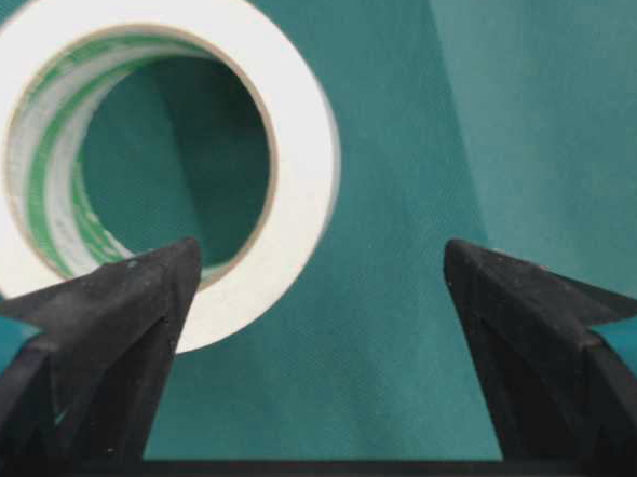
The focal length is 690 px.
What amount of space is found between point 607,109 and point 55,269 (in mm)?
178

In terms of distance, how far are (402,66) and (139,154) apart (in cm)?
9.2

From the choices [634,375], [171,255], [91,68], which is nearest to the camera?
[634,375]

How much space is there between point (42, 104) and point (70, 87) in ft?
0.036

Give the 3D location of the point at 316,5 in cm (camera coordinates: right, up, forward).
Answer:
(-0.1, 7.6, 22.4)

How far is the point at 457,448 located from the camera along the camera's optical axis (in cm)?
23.2

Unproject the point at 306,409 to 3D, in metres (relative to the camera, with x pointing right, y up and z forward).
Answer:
(-0.004, -0.058, 0.233)

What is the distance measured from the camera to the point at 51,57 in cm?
18.2

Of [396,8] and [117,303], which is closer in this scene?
[117,303]

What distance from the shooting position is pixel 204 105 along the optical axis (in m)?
0.228

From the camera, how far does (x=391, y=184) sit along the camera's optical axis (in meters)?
0.224

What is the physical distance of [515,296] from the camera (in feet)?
0.365

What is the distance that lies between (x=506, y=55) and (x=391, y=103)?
41 millimetres

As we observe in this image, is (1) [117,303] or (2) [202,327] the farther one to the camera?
(2) [202,327]

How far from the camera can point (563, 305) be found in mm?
102

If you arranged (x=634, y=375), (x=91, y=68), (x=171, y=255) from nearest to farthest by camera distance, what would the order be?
(x=634, y=375) < (x=171, y=255) < (x=91, y=68)

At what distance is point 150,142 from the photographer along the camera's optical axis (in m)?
0.229

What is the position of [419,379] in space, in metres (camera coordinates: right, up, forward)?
(0.034, -0.047, 0.231)

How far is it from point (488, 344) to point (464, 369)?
3.93 inches

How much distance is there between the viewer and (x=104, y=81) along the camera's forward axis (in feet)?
0.704

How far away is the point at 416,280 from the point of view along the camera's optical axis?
22.9 centimetres

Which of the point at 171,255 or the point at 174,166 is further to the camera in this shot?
the point at 174,166

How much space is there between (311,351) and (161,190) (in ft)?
0.242
